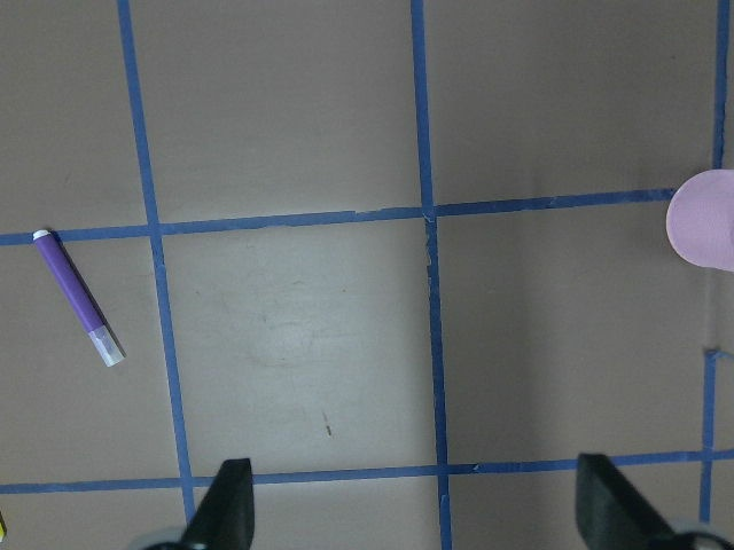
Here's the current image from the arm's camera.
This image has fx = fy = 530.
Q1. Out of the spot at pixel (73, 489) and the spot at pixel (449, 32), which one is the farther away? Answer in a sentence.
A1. Depth comparison of the spot at pixel (73, 489) and the spot at pixel (449, 32): the farther is the spot at pixel (73, 489).

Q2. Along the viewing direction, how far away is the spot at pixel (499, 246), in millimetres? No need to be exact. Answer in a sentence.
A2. Seen from the camera, the spot at pixel (499, 246) lies at a depth of 460 millimeters.

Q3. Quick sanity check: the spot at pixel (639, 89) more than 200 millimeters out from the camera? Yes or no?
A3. yes

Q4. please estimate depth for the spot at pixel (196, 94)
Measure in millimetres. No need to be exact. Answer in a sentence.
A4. Judging by eye, the spot at pixel (196, 94) is 448 millimeters from the camera.

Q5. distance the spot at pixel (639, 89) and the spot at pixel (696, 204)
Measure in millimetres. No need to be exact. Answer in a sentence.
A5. The vector from the spot at pixel (639, 89) to the spot at pixel (696, 204) has a length of 107 millimeters.

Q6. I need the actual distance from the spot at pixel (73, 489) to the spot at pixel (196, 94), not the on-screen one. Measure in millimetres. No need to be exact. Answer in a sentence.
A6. The 3D distance between the spot at pixel (73, 489) and the spot at pixel (196, 94) comes to 390 millimeters.

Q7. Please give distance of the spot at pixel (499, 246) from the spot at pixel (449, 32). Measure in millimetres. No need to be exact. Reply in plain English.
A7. Straight-line distance, the spot at pixel (499, 246) to the spot at pixel (449, 32): 182 millimeters.

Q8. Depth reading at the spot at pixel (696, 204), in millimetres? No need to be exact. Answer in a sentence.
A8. Looking through the camera, the spot at pixel (696, 204) is about 442 millimeters away.

